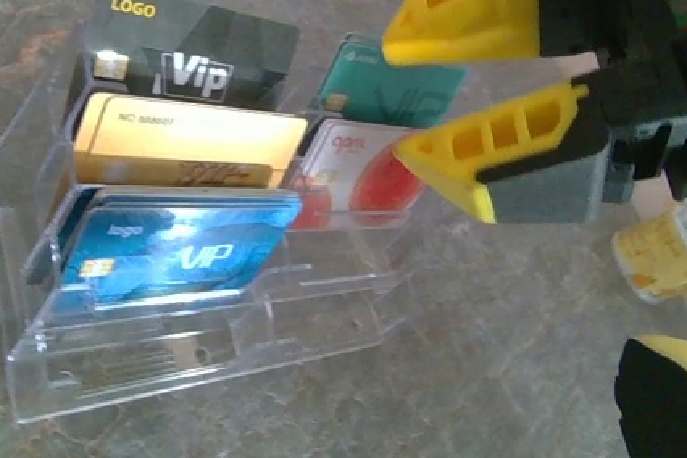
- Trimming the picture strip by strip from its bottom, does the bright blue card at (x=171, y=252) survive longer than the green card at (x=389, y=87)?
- no
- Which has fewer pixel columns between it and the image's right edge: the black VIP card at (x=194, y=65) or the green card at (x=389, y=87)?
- the green card
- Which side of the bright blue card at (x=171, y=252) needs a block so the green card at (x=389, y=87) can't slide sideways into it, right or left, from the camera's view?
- right
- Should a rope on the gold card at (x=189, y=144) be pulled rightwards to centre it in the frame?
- yes
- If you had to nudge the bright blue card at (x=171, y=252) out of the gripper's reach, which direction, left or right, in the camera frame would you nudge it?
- left
